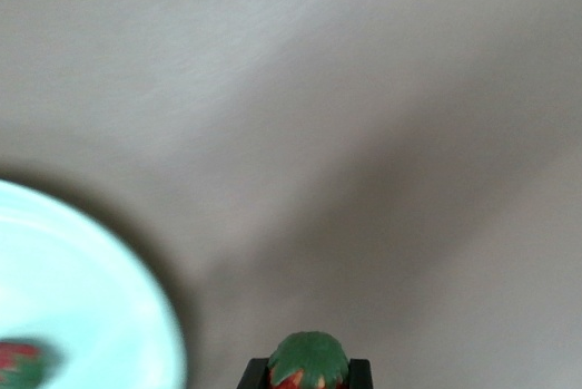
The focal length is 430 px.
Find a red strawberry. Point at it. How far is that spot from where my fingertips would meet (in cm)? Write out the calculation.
Where the fingertips would meet: at (308, 384), depth ~ 16.4 cm
Red strawberry: at (307, 366), depth ~ 14.1 cm
Ahead = object depth - fingertip depth = 14.1 - 16.4 = -2.3 cm
Right of the fingertips ~ 0.1 cm
Down from the fingertips ~ -1.5 cm
Distance = sqrt(ahead**2 + right**2 + down**2) = sqrt((-2.3)**2 + 0.1**2 + (-1.5)**2) = 2.7 cm
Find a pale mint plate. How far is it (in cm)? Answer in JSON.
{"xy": [60, 283], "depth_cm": 22.7}
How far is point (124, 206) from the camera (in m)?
0.223
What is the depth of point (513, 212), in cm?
24.5
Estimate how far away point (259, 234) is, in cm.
23.5
